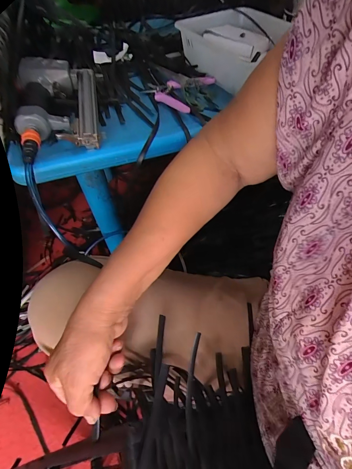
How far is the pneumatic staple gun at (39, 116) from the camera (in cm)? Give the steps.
Edge pixels: (33, 57), (33, 162)
True size across the view ≈ 18.8 cm
Size in the image = 162 - 57 = 105 px
Focal length ≈ 280 px
Distance from the camera = focal length × true size / size in the image = 280 × 18.8 / 105 = 50.1 cm
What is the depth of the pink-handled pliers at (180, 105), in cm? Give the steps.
Edge pixels: (143, 91), (213, 84)
True size across the view ≈ 14.5 cm
Size in the image = √((213 - 143)² + (91 - 84)²) = 70 px
Distance from the camera = focal length × true size / size in the image = 280 × 14.5 / 70 = 58.0 cm
